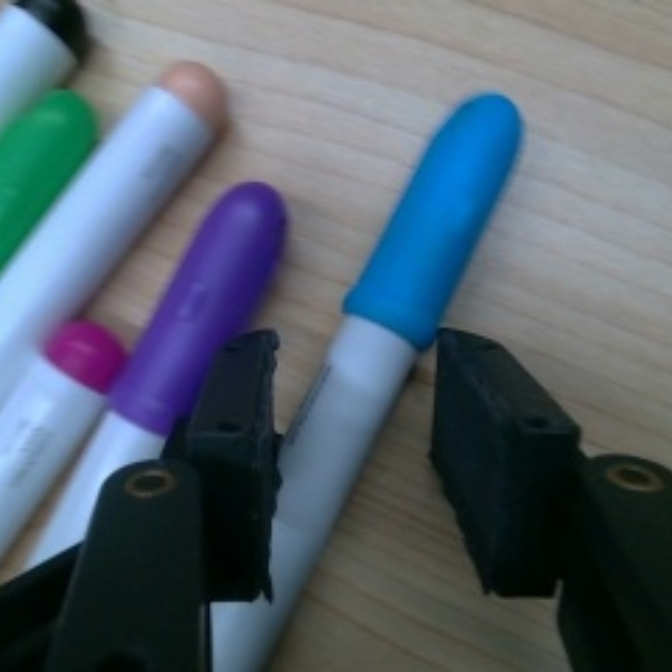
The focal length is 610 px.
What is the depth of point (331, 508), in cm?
10.7
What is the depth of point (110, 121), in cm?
12.6
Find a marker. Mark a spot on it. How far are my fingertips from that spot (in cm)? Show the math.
Where the fingertips would meet: at (352, 371), depth ≈ 11.2 cm
Marker: at (399, 301), depth ≈ 10.6 cm
Forward = object depth - fingertip depth = 10.6 - 11.2 = -0.6 cm
Right of the fingertips ≈ 0.8 cm
Down from the fingertips ≈ -1.3 cm
Total distance = √(forward² + right² + down²) = √((-0.6)² + 0.8² + (-1.3)²) = 1.6 cm
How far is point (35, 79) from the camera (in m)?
0.118
